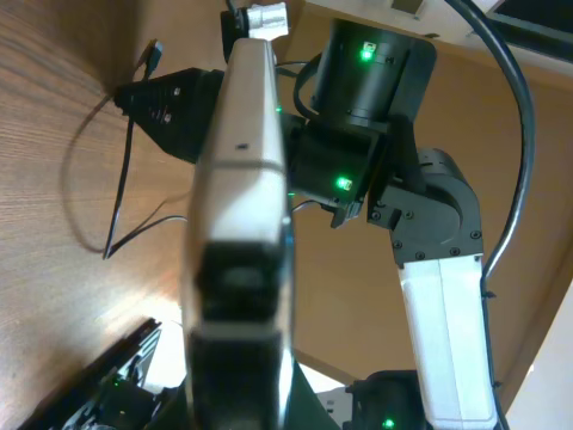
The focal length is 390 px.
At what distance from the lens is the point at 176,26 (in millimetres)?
372

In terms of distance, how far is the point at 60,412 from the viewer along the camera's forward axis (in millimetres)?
405

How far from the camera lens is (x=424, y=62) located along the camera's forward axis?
0.825 feet

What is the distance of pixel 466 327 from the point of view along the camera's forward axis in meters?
0.31

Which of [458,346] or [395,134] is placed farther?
[458,346]

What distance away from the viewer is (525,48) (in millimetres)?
940

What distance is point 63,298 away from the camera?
1.154ft

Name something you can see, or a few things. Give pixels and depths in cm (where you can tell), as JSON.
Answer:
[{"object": "thin cable", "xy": [116, 197]}, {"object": "phone", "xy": [242, 157], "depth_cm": 6.4}]

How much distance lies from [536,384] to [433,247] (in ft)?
7.96

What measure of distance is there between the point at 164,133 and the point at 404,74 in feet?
0.57

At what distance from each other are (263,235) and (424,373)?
32.8 centimetres

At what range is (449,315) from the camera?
0.30m

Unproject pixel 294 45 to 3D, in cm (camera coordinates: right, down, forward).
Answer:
(1.8, -43.6, 100.5)

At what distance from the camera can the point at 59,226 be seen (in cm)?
30.2

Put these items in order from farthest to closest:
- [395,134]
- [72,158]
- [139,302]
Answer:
[139,302] > [72,158] > [395,134]

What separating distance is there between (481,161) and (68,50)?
2.987ft

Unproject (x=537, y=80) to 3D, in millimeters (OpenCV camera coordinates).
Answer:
(578, -311, 941)
